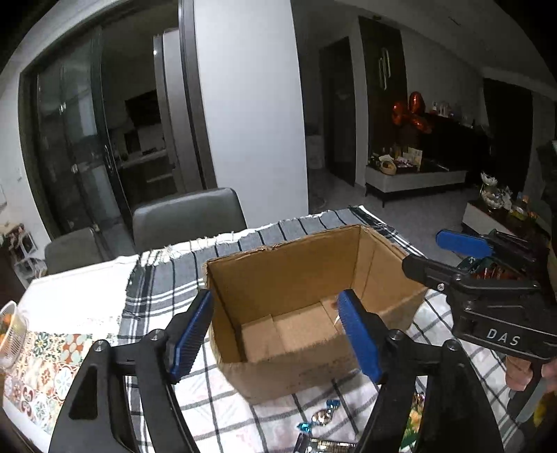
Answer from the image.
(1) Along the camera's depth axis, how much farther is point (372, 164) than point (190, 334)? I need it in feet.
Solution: 6.9 feet
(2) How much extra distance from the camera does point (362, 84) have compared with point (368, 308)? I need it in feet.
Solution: 5.0 feet
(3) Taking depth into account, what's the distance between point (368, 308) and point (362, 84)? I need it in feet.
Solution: 8.3 feet
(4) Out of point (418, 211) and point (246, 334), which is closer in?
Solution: Point (246, 334)
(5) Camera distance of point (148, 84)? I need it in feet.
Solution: 7.1 feet
